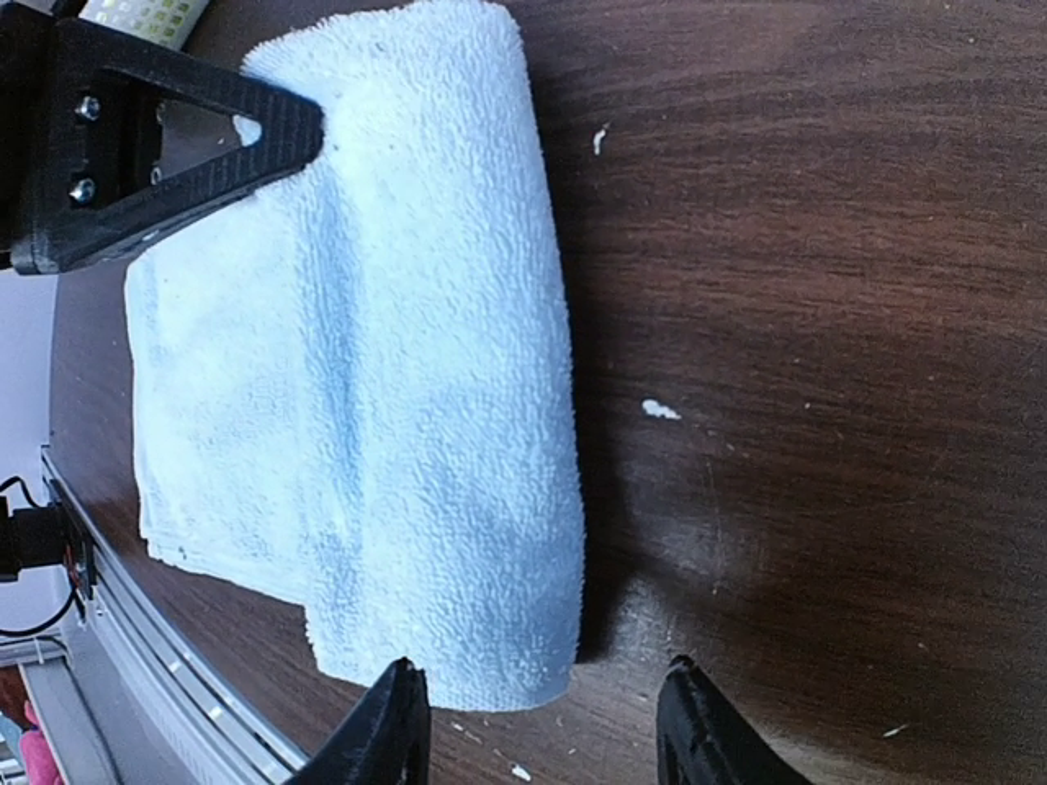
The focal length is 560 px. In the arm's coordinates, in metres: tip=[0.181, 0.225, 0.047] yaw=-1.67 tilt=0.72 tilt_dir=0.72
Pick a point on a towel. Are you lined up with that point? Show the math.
Towel: pixel (354, 417)
Going straight down, the gripper lands at: (628, 621)
Gap right in the image: about -0.060 m
Gap up in the image: about 0.050 m
Image right, in the arm's axes = (cos(yaw), sin(yaw)) = (cos(-1.67), sin(-1.67)) = (-0.099, -0.995)
Image up, in the arm's axes = (-sin(yaw), cos(yaw)) = (0.995, -0.099)
Move = gap right * image right + gap up * image up = -0.060 * (-0.099, -0.995) + 0.050 * (0.995, -0.099) = (0.056, 0.055) m
New position = tip + move = (0.181, 0.225) + (0.056, 0.055) = (0.237, 0.280) m
Length of the move = sqrt(0.056^2 + 0.055^2) = 0.078 m
Lined up (within 0.02 m)? 0.078 >= 0.02, so no
